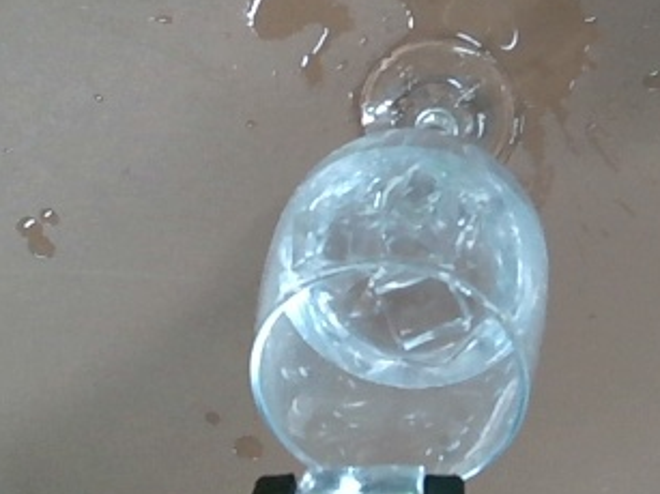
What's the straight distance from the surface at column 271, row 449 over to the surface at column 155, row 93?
Roughly 0.202 m.
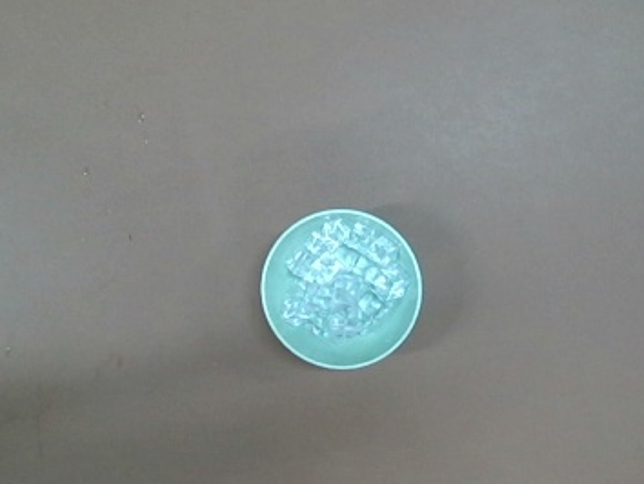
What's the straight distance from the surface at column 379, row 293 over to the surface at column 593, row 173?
Roughly 0.217 m.
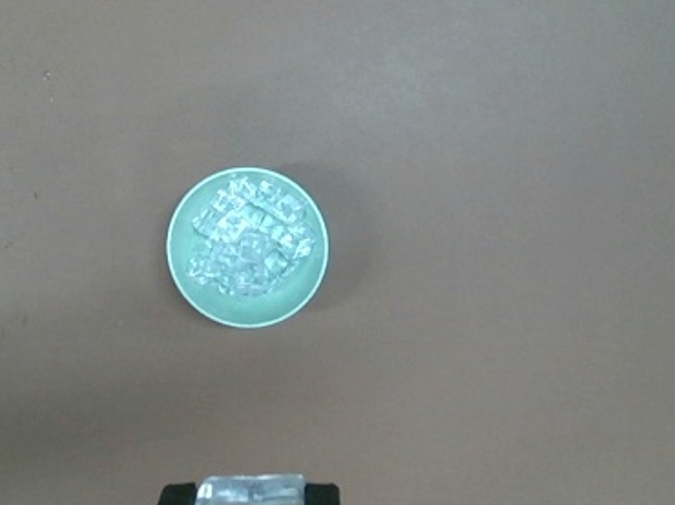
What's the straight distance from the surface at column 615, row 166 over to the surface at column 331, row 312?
Roughly 0.284 m.
